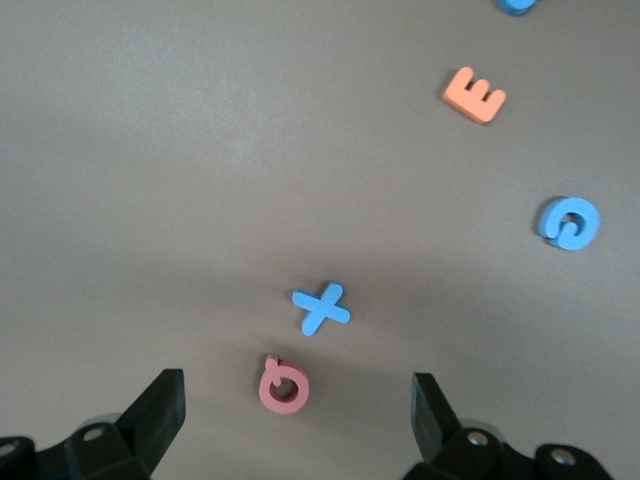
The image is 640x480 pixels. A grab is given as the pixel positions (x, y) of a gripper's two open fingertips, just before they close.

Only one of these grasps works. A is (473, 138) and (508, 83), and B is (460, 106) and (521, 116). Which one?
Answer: A

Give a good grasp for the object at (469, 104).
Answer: [[449, 128], [493, 66]]

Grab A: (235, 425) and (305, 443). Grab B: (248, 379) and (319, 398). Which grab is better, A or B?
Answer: B

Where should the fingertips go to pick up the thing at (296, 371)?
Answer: [[244, 376], [324, 391]]

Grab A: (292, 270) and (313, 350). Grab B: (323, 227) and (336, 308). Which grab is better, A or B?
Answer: A

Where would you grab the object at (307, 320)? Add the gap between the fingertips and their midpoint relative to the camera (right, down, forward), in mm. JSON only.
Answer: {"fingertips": [[282, 317], [362, 293]], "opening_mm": 53, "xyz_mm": [-1, 39, 246]}

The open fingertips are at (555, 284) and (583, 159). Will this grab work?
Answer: Yes

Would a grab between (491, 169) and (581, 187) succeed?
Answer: No

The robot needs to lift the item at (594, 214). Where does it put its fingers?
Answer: [[557, 264], [573, 179]]

